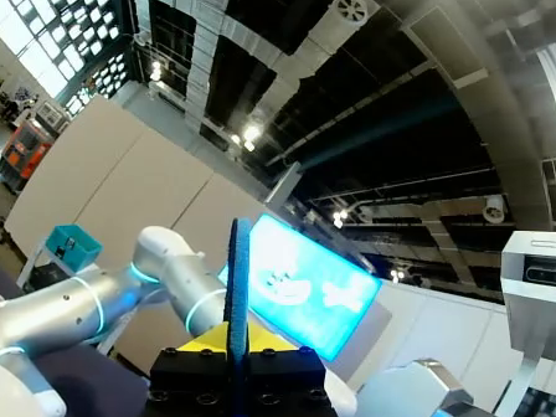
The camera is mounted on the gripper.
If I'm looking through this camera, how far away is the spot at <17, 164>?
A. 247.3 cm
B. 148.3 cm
A
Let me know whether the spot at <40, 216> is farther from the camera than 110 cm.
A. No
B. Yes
B
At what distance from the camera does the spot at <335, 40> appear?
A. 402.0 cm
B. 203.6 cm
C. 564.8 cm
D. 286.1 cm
A
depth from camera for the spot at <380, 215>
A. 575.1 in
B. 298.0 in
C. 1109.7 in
B
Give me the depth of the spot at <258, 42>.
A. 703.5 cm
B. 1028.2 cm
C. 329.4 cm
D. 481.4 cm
D
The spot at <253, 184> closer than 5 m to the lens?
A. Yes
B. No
B
